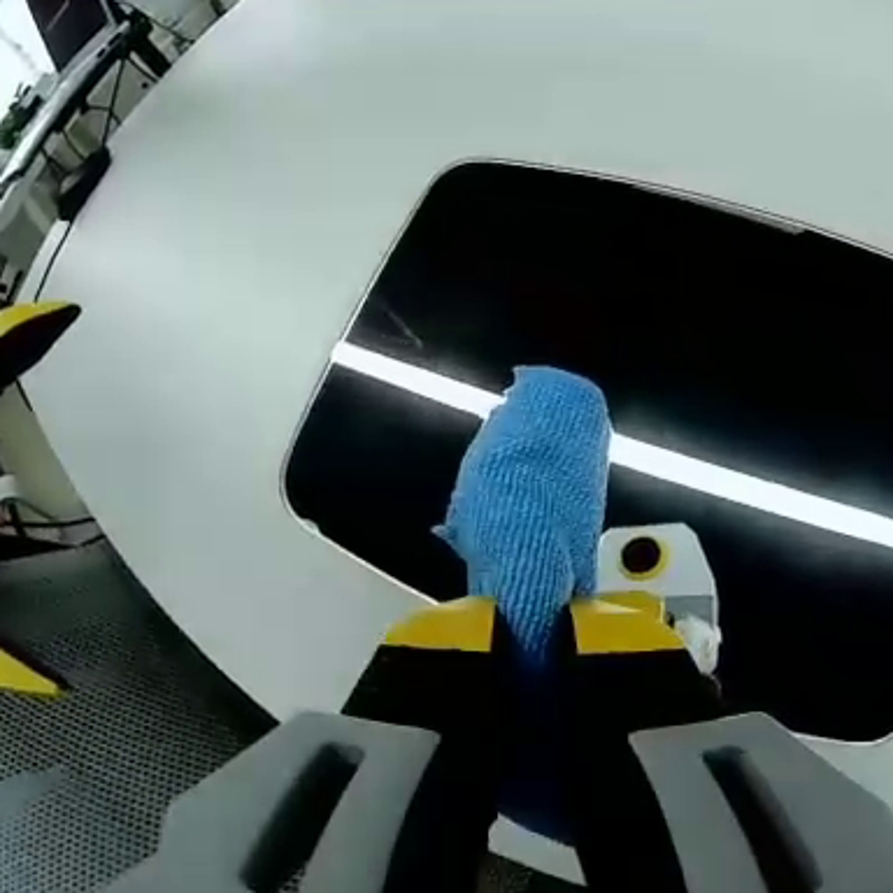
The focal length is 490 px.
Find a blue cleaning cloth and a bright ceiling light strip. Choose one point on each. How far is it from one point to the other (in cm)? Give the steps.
Blue cleaning cloth: at (522, 524), depth ≈ 10.1 cm
Bright ceiling light strip: at (636, 454), depth ≈ 13.6 cm
Gap in the image plane ≈ 3.5 cm
Depth gap = 13.6 - 10.1 = 3.5 cm
Distance = sqrt(gap in the image plane^2 + depth gap^2) = sqrt(3.5^2 + 3.5^2) = 4.9 cm
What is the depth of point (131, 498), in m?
0.191
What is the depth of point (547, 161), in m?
0.188
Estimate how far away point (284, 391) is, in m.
0.183
